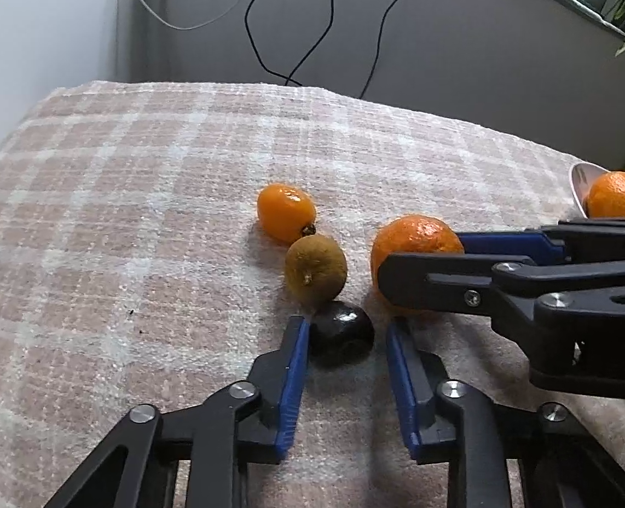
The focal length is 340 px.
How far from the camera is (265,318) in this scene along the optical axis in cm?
13.0

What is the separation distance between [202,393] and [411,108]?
574 mm

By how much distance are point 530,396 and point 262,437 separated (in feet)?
0.403

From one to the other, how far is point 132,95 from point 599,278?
280 millimetres

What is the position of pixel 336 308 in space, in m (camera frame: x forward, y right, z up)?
(0.123, 0.009, -0.020)

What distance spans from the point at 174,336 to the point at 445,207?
0.520 ft

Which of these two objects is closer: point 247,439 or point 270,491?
point 247,439

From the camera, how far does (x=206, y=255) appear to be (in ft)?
0.465

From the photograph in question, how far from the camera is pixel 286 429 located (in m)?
0.075

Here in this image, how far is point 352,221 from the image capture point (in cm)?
16.7

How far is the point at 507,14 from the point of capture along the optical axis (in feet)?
1.243

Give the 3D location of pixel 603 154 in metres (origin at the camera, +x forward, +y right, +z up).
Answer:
(0.603, 0.751, 0.256)

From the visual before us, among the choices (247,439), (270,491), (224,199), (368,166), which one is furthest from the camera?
(368,166)

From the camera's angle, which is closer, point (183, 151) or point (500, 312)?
point (500, 312)

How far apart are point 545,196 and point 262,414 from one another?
25.8 cm

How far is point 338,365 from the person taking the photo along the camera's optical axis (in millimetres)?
123

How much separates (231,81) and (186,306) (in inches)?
18.27

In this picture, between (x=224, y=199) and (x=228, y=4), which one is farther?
(x=228, y=4)

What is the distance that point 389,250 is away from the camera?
12.2 cm

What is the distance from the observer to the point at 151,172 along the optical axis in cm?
16.4

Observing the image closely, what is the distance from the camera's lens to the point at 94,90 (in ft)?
0.678

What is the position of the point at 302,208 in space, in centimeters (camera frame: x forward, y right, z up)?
(14.5, -0.4, 1.9)

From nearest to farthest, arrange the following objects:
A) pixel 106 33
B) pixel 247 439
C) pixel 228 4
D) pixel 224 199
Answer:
pixel 247 439
pixel 224 199
pixel 106 33
pixel 228 4
